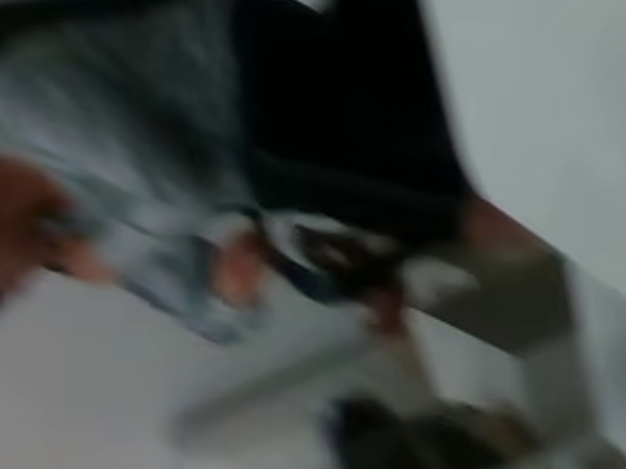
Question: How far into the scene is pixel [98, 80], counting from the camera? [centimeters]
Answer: Pixel [98, 80] sits about 188.9 cm away.

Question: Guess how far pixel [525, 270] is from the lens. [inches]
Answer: 75.0 in, roughly.

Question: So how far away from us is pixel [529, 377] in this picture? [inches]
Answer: The depth is 66.6 in.

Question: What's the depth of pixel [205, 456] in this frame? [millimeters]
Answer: Looks like 2794 mm.

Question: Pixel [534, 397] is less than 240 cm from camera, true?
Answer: Yes.

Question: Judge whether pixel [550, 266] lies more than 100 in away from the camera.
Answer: No.

